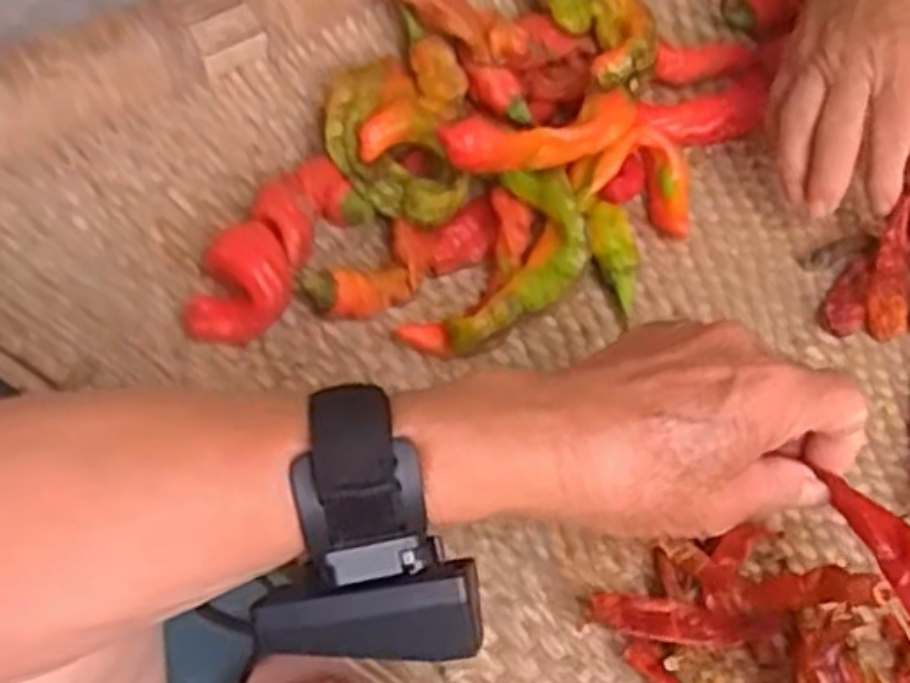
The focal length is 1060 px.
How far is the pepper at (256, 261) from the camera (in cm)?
45.4
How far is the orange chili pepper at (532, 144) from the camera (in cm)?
49.4
